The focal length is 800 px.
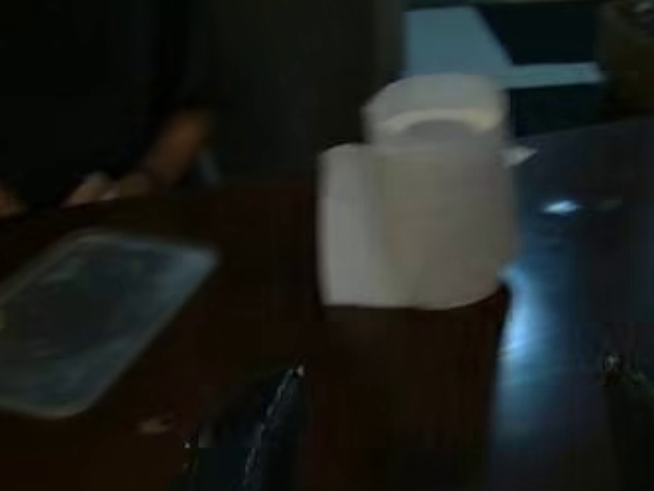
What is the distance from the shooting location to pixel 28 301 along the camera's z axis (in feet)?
1.696

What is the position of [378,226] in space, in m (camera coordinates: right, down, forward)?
(0.030, -0.011, 0.467)

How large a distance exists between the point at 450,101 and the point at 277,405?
38.0cm

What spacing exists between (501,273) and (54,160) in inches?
22.94

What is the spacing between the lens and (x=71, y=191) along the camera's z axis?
0.915 meters

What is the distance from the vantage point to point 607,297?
1.557 feet

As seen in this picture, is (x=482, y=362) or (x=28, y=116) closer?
(x=482, y=362)

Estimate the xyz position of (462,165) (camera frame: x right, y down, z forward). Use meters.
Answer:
(0.073, -0.043, 0.432)

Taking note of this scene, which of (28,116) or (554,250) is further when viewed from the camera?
(28,116)

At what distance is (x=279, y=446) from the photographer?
3.62 inches

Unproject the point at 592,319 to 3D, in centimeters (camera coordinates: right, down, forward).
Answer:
(15.5, 4.3, 45.9)

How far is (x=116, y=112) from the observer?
907 millimetres

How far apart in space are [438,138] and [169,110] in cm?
59.8

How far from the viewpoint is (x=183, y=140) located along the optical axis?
0.976m

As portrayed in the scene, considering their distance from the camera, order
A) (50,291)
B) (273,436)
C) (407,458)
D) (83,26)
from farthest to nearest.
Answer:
(83,26) → (50,291) → (407,458) → (273,436)

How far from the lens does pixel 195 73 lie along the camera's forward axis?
0.961 metres

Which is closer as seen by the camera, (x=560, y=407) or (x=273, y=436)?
(x=273, y=436)

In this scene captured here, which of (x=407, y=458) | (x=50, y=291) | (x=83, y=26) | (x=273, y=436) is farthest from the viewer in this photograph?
(x=83, y=26)

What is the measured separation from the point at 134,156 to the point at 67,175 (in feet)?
0.250

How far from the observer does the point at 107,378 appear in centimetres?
44.9

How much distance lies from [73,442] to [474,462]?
0.200 m

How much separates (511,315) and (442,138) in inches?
4.54

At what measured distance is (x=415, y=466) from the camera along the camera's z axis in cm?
37.3
